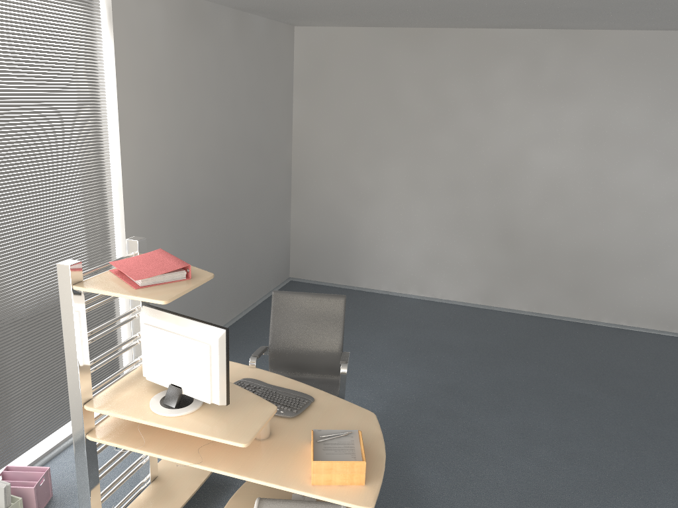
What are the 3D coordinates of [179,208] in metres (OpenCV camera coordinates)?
(-1.31, -0.37, 4.83)

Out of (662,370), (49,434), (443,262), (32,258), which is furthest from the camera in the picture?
(443,262)

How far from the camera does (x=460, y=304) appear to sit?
22.1ft

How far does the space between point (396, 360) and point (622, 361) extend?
2.14 m

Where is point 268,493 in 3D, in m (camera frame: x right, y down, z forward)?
(-0.37, 1.26, 3.08)

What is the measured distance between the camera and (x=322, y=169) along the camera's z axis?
6898 mm

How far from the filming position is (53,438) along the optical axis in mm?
3852

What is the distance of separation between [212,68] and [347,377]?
9.46 feet

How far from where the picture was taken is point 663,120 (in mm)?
5689

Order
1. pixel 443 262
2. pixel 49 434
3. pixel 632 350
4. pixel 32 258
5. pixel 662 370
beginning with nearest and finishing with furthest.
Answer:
pixel 32 258 < pixel 49 434 < pixel 662 370 < pixel 632 350 < pixel 443 262

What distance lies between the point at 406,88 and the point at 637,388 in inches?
146

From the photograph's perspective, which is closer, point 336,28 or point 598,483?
point 598,483

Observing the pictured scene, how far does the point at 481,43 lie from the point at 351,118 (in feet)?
5.21

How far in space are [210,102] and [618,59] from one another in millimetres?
3909

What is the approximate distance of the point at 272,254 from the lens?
22.2 ft

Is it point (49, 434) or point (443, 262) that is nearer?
point (49, 434)

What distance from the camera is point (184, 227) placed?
4.93 m

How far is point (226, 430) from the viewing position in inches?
101

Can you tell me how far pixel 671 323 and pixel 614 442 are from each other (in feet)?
8.33

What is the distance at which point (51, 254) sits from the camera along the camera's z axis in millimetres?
3649

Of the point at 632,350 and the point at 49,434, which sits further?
the point at 632,350

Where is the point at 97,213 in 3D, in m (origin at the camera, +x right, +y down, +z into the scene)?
(-1.64, -0.27, 4.00)

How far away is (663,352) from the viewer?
225 inches
